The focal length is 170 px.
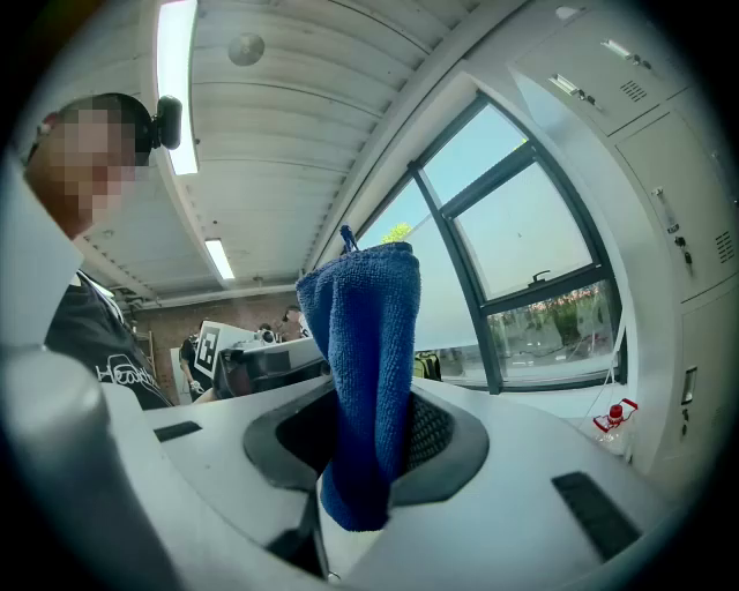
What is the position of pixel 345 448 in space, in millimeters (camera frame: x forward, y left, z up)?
(75, 13, -86)

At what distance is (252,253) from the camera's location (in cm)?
265.6

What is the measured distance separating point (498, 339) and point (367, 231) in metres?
2.072

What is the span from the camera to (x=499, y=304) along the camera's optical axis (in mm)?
1085

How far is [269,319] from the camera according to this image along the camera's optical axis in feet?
12.079

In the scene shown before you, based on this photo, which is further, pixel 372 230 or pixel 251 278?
pixel 251 278

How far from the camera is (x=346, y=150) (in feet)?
4.921

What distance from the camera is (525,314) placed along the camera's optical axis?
0.994 meters

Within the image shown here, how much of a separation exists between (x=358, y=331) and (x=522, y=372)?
1.640 m

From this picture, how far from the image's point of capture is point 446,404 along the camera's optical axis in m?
0.065

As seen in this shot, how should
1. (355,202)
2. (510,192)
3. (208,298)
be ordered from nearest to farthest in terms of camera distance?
(510,192)
(355,202)
(208,298)

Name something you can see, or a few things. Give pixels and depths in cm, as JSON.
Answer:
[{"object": "blue cloth", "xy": [368, 393], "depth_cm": 7.7}]

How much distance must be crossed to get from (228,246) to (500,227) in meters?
3.395

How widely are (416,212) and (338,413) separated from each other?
1875 mm

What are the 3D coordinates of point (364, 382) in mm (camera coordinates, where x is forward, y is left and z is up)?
(77, 3, -44)

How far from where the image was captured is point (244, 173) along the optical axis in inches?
52.34

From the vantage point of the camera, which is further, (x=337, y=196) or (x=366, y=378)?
(x=337, y=196)

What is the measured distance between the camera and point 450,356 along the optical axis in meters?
1.638
